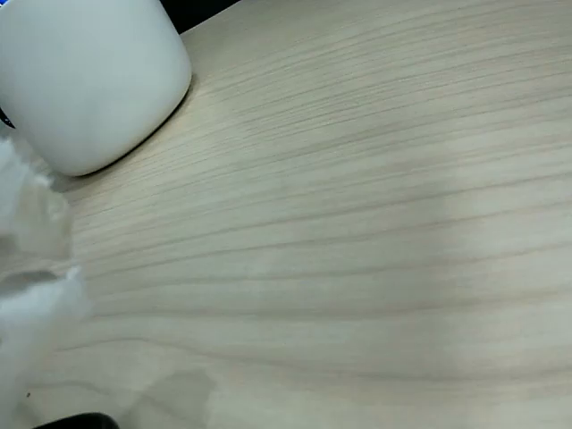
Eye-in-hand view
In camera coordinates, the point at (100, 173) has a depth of 203 mm.
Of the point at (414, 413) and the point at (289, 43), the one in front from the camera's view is the point at (414, 413).
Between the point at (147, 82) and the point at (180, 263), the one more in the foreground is the point at (180, 263).
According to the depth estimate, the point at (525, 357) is 70 mm from the camera.
